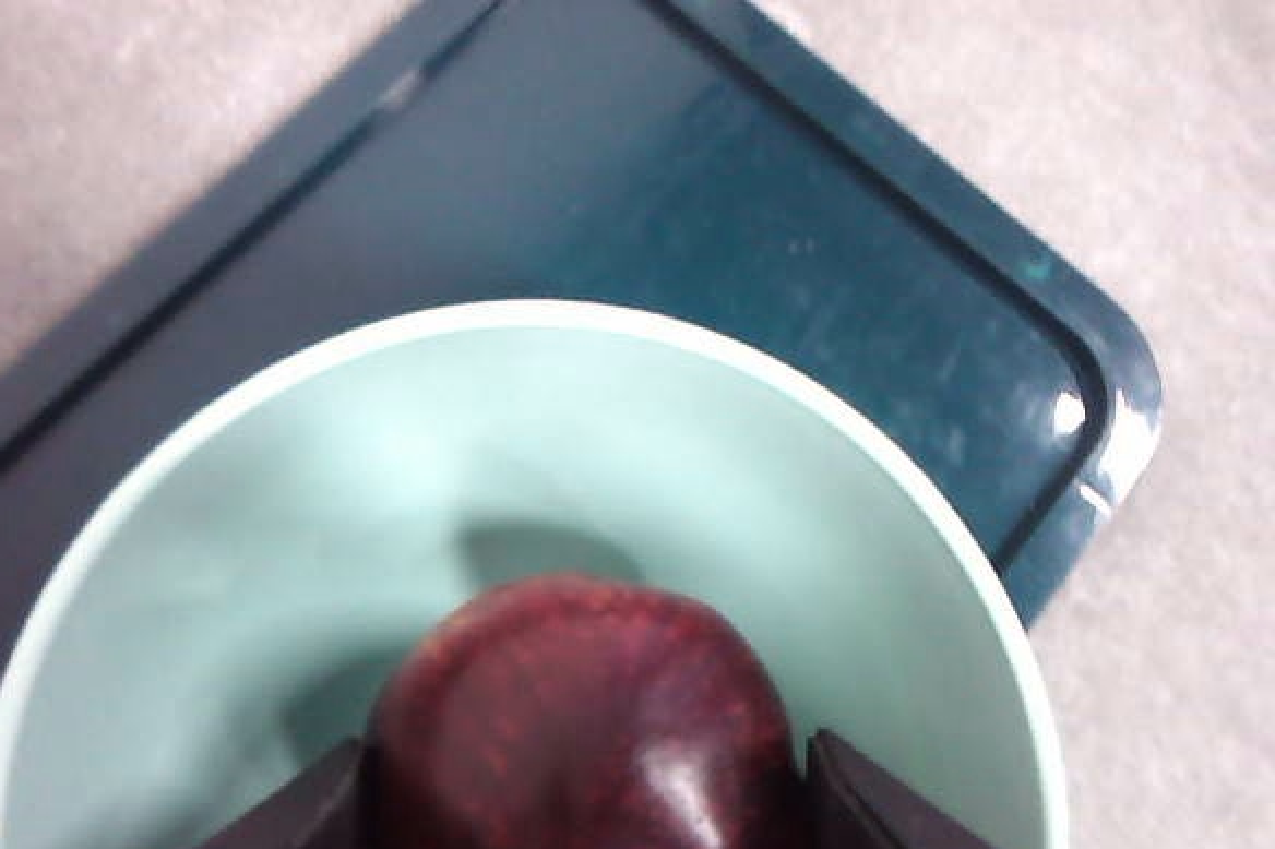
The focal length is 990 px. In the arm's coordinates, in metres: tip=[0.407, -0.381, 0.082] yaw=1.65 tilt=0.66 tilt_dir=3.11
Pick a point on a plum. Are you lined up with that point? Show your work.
Plum: pixel (588, 841)
Where the gripper would land if lowered vertically: (601, 763)
Offset right in the picture ≈ -0.004 m
Offset up in the picture ≈ -0.009 m
Picture right, in the arm's axes = (cos(yaw), sin(yaw)) = (cos(1.65), sin(1.65)) = (-0.079, 0.997)
Picture up, in the arm's axes = (-sin(yaw), cos(yaw)) = (-0.997, -0.079)
Move = offset right × picture right + offset up × picture up = -0.004 × (-0.079, 0.997) + (-0.009) × (-0.997, -0.079) = (0.009, -0.003) m
New position = tip + move = (0.407, -0.381) + (0.009, -0.003) = (0.416, -0.384) m
Length of the move = √(0.009² + (-0.003)²) = 0.009 m
Lined up (within 0.02 m)? 0.009 < 0.02, so yes
